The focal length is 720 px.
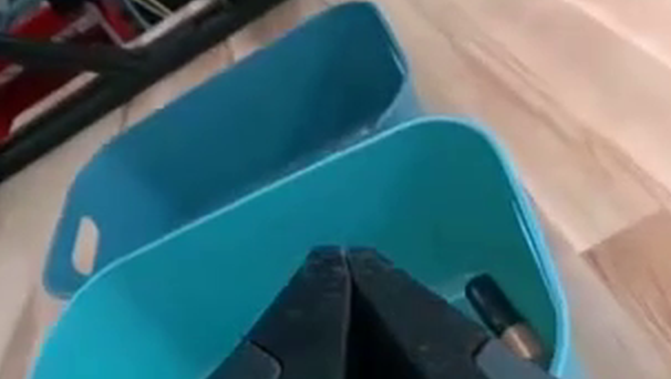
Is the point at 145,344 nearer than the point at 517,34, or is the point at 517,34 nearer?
the point at 145,344

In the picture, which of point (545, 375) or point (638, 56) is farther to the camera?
point (638, 56)

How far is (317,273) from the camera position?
0.095 metres

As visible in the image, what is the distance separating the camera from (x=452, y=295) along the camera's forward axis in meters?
0.310

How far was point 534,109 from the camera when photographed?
0.385 meters

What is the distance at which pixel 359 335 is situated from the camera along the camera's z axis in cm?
8.7

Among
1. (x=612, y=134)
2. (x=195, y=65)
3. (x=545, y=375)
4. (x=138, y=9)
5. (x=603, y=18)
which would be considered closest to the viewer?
(x=545, y=375)

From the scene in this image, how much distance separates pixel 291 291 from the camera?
88 mm

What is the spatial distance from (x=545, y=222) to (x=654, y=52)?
4.64 inches

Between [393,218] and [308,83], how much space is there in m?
0.149

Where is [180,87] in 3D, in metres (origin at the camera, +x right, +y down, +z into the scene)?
(-0.149, -0.097, 0.674)

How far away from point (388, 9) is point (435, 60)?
110 mm

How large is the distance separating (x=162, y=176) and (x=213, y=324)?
0.142 metres

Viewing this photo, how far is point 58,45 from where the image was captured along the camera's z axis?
2.233 ft

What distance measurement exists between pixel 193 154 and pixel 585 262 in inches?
9.31

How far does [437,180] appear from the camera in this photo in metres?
0.284

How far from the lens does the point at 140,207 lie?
438mm

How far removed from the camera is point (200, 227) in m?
0.303

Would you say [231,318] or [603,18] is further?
[603,18]

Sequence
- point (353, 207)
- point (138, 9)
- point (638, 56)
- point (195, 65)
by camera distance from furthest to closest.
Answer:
point (138, 9), point (195, 65), point (638, 56), point (353, 207)

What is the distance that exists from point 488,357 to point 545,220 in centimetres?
26.6

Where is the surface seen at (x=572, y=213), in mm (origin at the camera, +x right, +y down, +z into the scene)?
(102, 10, 321)

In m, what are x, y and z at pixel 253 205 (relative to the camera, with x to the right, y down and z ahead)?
(-0.035, 0.006, 0.303)
